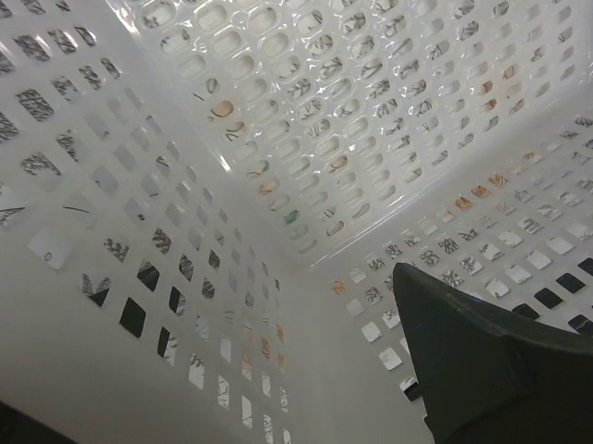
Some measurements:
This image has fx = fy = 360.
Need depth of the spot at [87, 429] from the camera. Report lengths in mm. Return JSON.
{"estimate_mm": 83}

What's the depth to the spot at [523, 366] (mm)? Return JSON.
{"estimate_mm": 67}

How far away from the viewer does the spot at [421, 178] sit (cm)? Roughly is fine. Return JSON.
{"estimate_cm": 18}

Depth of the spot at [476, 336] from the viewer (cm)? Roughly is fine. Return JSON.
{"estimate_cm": 8}

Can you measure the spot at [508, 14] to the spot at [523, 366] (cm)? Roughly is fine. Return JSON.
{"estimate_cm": 17}

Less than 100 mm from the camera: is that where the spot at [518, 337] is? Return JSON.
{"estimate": true}

